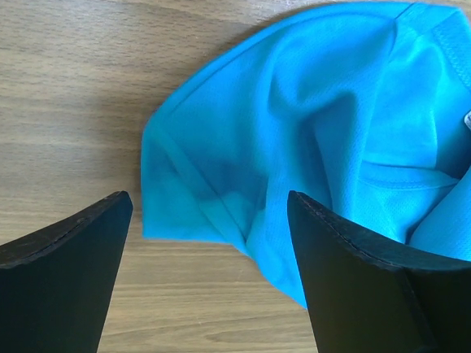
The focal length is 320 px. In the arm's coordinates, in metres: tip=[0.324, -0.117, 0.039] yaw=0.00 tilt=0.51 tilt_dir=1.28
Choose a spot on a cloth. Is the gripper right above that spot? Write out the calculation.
Cloth: at (341, 105)
Where the gripper would land: (204, 179)
Offset right in the image: about 0.066 m
Offset up in the image: about 0.039 m
Image right, in the arm's axes = (cos(yaw), sin(yaw)) = (cos(0.00), sin(0.00)) = (1.000, 0.000)
Image up, in the arm's axes = (-sin(yaw), cos(yaw)) = (0.000, 1.000)
Move = offset right * image right + offset up * image up = 0.066 * (1.000, 0.000) + 0.039 * (0.000, 1.000) = (0.066, 0.039) m
Goal = tip + move = (0.324, -0.117) + (0.066, 0.039) = (0.390, -0.078) m
Length of the move = sqrt(0.066^2 + 0.039^2) = 0.077 m
Lined up (within 0.02 m)? 0.077 >= 0.02, so no
